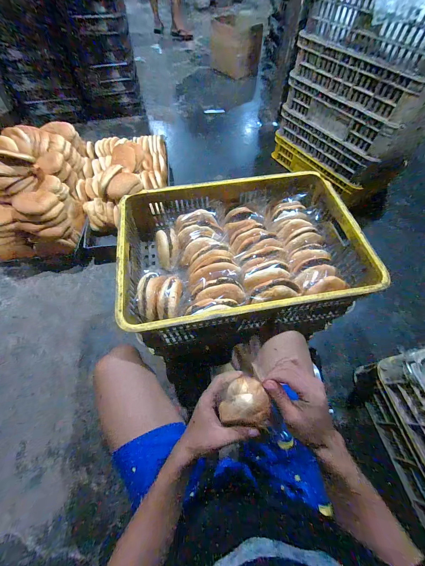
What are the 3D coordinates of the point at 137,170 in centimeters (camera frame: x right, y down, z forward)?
(-38.7, -58.2, 112.9)

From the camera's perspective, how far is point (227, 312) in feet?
1.488

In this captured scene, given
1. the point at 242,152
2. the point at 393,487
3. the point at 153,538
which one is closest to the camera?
the point at 153,538

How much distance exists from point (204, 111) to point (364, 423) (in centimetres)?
234.5

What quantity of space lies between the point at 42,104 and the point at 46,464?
2.209 meters

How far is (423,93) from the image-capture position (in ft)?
2.438

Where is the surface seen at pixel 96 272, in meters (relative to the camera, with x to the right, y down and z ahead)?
(-0.531, -0.046, 0.995)

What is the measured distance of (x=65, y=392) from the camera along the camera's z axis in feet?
2.505

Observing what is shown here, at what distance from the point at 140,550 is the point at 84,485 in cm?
53.4

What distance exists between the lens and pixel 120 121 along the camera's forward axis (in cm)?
178.9

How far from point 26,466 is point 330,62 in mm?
1840

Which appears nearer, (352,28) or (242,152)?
(352,28)

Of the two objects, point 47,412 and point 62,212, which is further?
point 62,212

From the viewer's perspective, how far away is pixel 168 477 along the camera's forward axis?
30.3 centimetres

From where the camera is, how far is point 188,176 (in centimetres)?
212.9

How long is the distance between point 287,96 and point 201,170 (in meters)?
1.090

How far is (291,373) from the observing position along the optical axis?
0.913ft

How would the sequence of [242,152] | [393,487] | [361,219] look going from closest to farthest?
[393,487] < [361,219] < [242,152]

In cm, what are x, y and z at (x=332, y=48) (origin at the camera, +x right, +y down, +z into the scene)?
(48.6, -95.0, 88.3)

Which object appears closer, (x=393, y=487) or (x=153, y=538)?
(x=153, y=538)

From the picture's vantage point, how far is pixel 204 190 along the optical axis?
0.678m

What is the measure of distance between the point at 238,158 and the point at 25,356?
6.654 ft

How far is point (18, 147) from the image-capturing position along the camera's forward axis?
0.928 meters
